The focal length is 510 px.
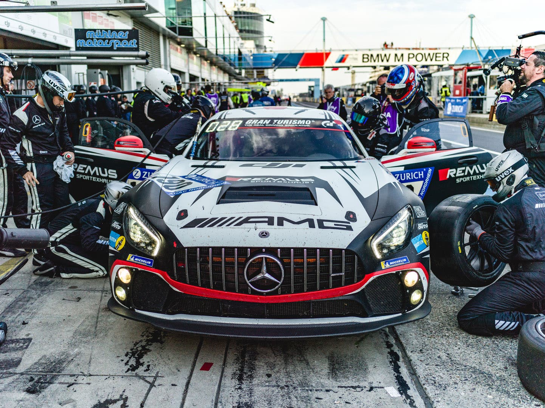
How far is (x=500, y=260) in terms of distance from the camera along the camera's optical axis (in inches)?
145

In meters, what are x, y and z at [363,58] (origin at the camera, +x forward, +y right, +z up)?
(48.91, 8.72, 13.94)

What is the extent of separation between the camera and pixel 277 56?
50.6 metres

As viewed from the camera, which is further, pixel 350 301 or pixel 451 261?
pixel 451 261

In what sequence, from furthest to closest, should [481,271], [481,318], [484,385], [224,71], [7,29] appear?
[224,71], [7,29], [481,271], [481,318], [484,385]

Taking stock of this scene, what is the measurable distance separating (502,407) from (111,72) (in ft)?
73.3

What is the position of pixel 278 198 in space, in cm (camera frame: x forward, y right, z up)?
(322, 4, 3)

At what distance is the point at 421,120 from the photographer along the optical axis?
6.13 meters

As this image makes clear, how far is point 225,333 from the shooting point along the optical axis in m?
2.76

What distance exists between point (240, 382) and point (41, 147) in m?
3.58

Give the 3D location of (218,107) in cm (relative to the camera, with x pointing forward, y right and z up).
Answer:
(2008, -211, 380)

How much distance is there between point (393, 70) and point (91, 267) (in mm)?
3945

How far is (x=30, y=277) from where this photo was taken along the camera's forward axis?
466cm

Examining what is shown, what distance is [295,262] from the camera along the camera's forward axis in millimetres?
2844

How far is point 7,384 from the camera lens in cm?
280

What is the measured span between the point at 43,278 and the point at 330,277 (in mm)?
3003

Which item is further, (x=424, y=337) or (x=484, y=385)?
(x=424, y=337)

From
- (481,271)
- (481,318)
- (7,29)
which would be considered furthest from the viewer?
(7,29)

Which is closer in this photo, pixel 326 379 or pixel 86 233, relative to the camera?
pixel 326 379

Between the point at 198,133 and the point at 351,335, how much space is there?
103 inches

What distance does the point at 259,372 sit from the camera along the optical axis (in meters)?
2.98

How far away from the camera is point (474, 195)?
3.94 m

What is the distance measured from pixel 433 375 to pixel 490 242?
42.2 inches
